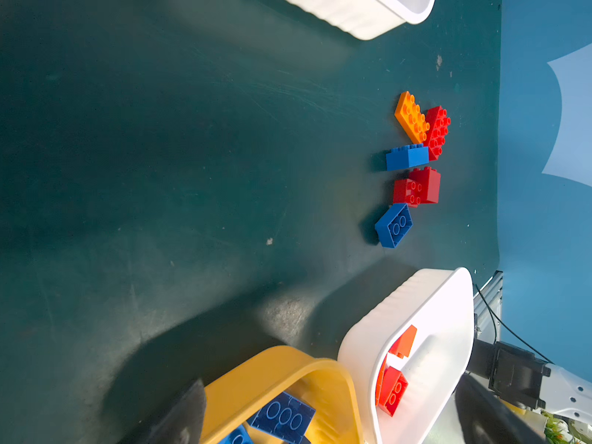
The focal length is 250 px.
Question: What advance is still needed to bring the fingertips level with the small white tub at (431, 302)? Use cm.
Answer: 16.8

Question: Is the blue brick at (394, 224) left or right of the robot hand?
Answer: right

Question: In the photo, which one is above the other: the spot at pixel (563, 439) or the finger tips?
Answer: the finger tips

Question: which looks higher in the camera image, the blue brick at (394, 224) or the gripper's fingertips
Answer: the blue brick at (394, 224)

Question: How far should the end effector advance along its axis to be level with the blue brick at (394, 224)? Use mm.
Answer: 214

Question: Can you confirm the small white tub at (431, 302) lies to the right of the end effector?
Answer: yep

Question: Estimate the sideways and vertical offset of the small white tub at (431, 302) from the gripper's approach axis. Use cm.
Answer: 12.2 to the right, 10.4 down

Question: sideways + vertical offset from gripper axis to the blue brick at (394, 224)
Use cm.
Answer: 8.2 to the right, 3.0 down

